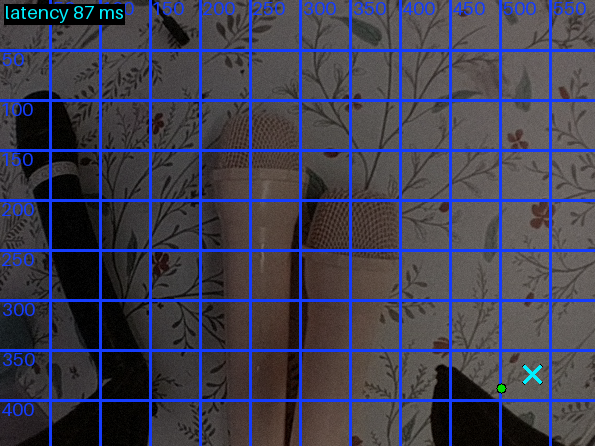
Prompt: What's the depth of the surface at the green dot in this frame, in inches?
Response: ~7.1 inches

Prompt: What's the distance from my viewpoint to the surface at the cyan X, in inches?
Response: ~7.0 inches

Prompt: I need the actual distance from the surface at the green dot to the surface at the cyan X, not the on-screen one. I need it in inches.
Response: ~0.9 inches

